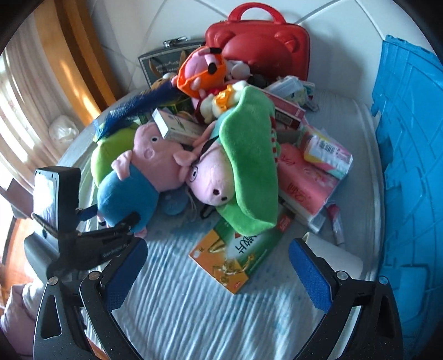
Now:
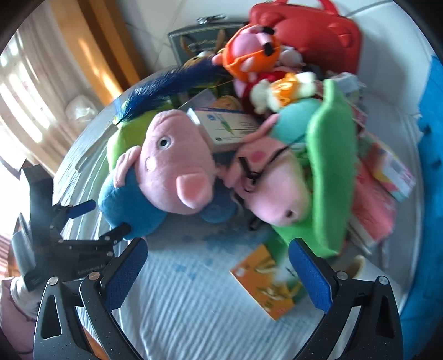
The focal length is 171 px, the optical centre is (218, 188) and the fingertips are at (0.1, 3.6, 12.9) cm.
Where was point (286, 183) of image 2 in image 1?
[213, 169]
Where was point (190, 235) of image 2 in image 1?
[161, 230]
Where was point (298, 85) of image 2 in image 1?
[231, 93]
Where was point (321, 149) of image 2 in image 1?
[231, 141]
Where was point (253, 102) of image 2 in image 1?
[202, 114]
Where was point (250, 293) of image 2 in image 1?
[208, 271]
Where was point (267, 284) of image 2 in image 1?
[220, 262]
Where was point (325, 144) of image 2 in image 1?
[235, 137]
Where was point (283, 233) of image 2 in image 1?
[226, 215]
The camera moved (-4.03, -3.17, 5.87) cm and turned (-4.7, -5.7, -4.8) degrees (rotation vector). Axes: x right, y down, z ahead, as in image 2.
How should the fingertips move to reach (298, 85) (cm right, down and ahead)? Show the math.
Same point in image 1: (231, 93)
Lens distortion: too large to triangulate
Estimated depth ≈ 16.8 cm
Right of the camera ≈ 10.0 cm
Down from the camera ≈ -13.0 cm
From the fingertips = (right, down, depth) - fingertips = (10.0, -13.0, 16.8) - (0.1, 3.6, 12.9) = (9.9, -16.6, 3.9) cm
Between the fingers? no
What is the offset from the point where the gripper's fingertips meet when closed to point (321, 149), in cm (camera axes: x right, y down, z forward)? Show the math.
Same point in image 1: (231, 141)
Lens distortion: too large to triangulate
Estimated depth ≈ 11.7 cm
Right of the camera ≈ 8.3 cm
Down from the camera ≈ -3.2 cm
From the fingertips = (right, down, depth) - fingertips = (8.3, -3.2, 11.7) - (0.1, 3.6, 12.9) = (8.2, -6.8, -1.2) cm
Between the fingers? no
